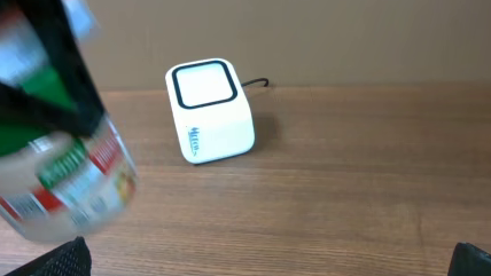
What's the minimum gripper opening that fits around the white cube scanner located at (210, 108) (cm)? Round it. 9cm.
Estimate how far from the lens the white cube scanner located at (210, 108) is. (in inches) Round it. 17in.
